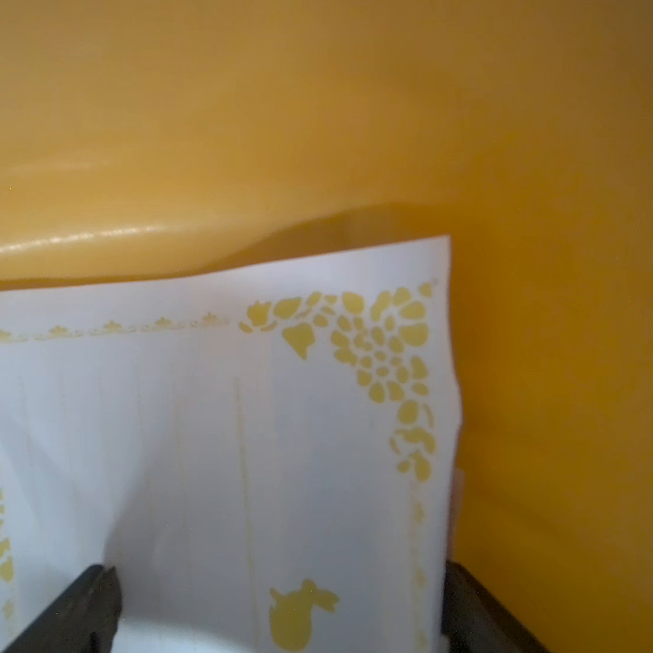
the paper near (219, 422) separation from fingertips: 39 millimetres.
